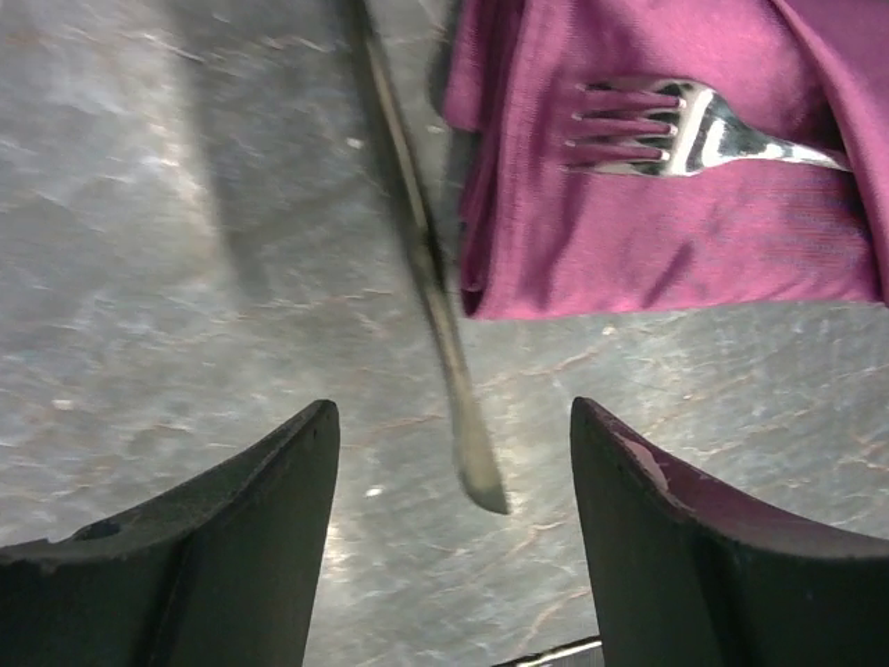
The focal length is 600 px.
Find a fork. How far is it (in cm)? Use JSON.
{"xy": [702, 138], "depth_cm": 16.6}
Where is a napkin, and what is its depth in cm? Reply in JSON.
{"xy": [877, 79], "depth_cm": 16.2}
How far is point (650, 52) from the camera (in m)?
0.147
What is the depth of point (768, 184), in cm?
18.1
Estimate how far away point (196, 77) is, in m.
0.138
